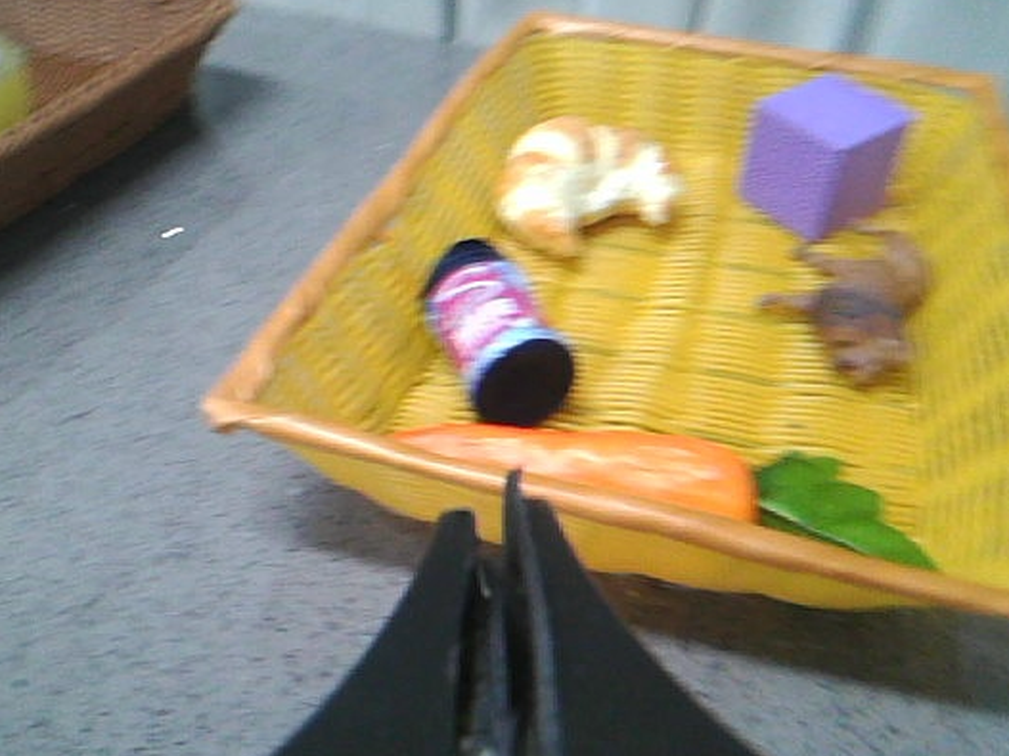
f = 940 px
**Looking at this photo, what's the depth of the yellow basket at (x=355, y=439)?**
294 mm

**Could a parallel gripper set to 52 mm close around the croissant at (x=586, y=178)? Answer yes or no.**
No

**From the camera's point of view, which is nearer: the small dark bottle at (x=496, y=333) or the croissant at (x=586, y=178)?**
The small dark bottle

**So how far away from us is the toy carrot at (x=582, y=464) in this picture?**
335 mm

